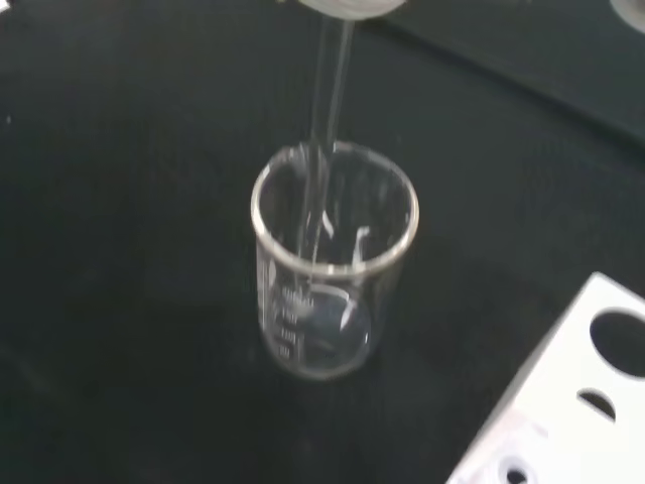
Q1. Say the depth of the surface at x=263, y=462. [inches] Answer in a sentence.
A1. Measured from the camera, the surface at x=263, y=462 is 11.1 in away.

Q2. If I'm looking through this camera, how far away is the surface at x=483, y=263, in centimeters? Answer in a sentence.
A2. The distance from the camera to the surface at x=483, y=263 is 36.2 cm.

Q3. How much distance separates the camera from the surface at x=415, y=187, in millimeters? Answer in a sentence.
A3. Along the camera's viewing axis, the surface at x=415, y=187 is 395 mm out.

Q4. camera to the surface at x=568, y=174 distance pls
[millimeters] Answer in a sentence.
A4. The camera is separated from the surface at x=568, y=174 by 414 mm.

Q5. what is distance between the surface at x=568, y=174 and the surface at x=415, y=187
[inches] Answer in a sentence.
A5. The surface at x=568, y=174 and the surface at x=415, y=187 sit about 4.2 in from each other.

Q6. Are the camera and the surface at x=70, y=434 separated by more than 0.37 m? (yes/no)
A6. no

